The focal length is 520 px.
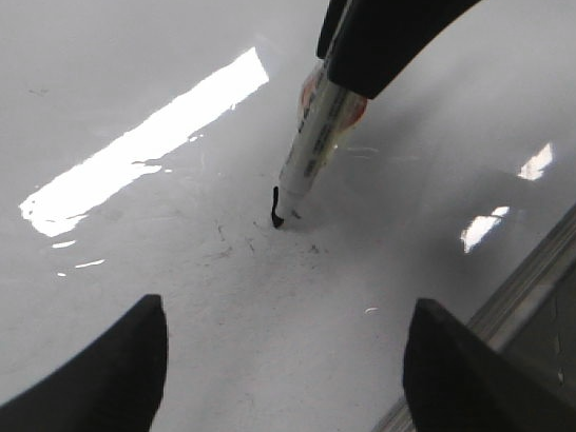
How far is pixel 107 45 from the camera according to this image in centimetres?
26.4

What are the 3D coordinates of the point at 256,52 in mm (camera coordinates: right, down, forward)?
(-17, -90, 282)

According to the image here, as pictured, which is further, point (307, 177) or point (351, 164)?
point (351, 164)

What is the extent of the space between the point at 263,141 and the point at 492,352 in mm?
190

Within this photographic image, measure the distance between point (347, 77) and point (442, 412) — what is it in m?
0.13

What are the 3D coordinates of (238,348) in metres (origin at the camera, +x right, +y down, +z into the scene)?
(-0.021, 0.056, 0.227)

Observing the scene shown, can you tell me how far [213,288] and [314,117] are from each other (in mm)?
88

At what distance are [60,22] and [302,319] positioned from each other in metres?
0.19

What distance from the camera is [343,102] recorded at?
0.20m

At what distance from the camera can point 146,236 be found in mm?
236

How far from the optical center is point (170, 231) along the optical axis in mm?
239

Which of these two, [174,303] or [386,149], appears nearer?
[174,303]

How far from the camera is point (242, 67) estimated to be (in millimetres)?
276

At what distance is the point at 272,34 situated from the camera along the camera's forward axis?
28.8cm

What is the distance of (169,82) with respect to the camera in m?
0.26

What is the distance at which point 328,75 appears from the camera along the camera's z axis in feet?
0.63

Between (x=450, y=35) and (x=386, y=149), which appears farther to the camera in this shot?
(x=450, y=35)

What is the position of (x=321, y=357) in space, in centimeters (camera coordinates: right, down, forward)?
(1.5, 6.2, 23.3)

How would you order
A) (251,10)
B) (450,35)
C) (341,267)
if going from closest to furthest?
(341,267), (251,10), (450,35)

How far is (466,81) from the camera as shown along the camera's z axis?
0.30m

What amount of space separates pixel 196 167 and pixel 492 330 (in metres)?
0.16

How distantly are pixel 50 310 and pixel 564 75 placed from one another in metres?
0.32

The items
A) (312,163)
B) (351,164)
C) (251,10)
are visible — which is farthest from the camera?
(251,10)
